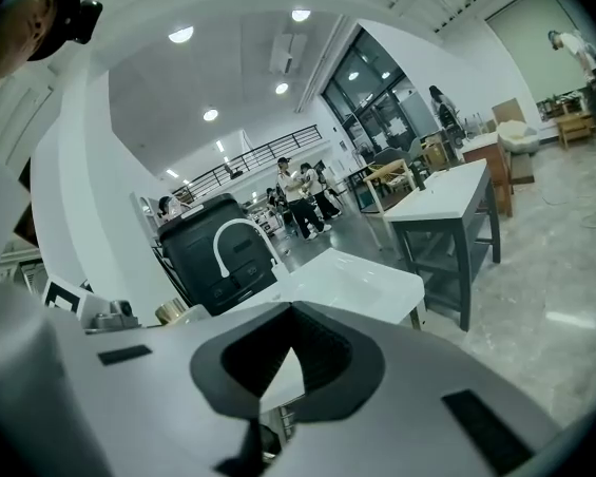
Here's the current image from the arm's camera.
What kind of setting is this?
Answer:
A large, bright indoor room with furniture
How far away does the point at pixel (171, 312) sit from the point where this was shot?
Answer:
Around 0.4 ft.
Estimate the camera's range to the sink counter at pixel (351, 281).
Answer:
1.7 ft.
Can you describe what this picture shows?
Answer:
A fisheye view past a grey gripper shows a large indoor room with a white sink and curved faucet, a dark bin-like object, a table with a white top and grey legs, and several people in the background.
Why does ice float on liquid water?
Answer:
Water expands as it freezes, so ice is less dense than liquid water.
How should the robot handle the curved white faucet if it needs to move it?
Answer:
Grip it gently and turn it slowly, without pulling hard on its thin neck.
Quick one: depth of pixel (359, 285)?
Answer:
Maybe 1.6 ft.
